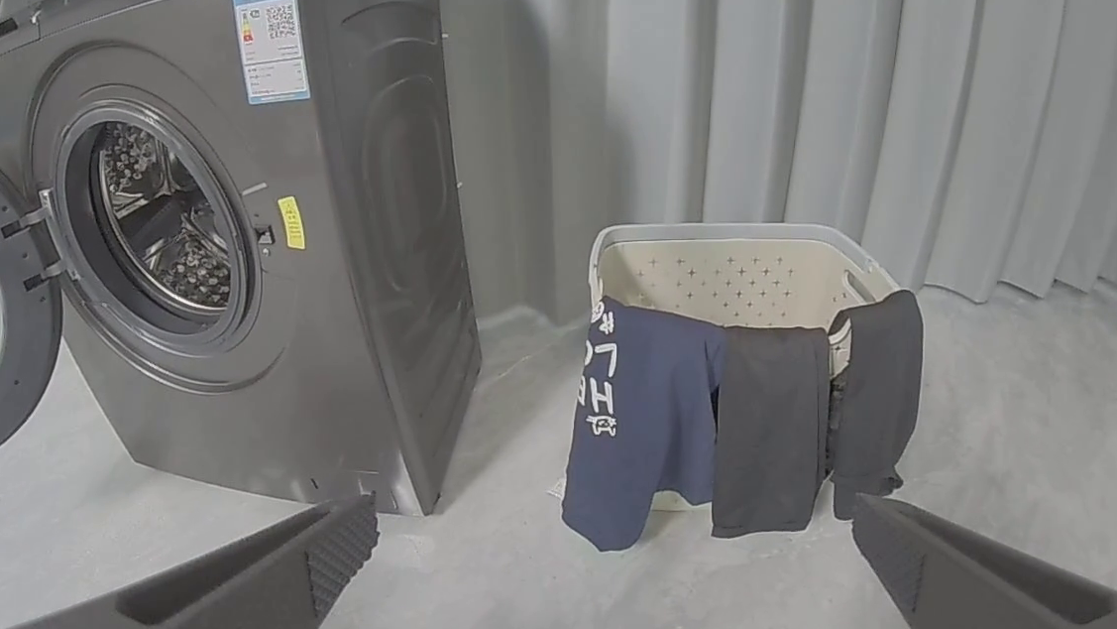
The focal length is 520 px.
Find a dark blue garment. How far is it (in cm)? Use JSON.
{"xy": [649, 378], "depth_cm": 53.3}
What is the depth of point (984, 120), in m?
1.002
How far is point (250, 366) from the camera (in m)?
0.556
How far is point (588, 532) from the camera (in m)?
0.615
